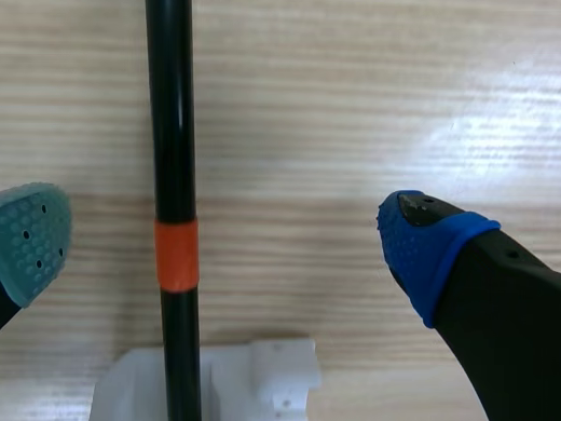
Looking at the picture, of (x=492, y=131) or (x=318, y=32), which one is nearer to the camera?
(x=318, y=32)

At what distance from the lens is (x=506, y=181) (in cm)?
16.5

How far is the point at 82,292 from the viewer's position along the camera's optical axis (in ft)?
0.513

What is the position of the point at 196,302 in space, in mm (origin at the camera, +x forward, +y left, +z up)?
(136, 27, -29)

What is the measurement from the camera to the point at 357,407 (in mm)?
210

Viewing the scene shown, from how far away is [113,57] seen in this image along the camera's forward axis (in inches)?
4.81

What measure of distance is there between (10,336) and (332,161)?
0.140 metres

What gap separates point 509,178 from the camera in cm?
16.5

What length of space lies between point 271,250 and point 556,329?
105 millimetres

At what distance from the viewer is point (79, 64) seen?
0.121 m

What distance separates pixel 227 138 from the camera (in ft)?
0.457

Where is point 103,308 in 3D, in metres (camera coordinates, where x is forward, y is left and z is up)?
(0.161, 0.068, -0.038)

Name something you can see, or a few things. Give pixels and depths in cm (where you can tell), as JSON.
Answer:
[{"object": "orange band", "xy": [177, 255]}, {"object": "rod", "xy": [167, 95], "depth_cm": 10.8}]

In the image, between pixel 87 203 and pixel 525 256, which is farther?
pixel 87 203

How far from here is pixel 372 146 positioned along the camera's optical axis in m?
0.149

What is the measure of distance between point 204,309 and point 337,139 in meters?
0.084

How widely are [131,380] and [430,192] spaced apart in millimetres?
135

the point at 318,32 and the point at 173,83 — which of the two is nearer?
the point at 173,83
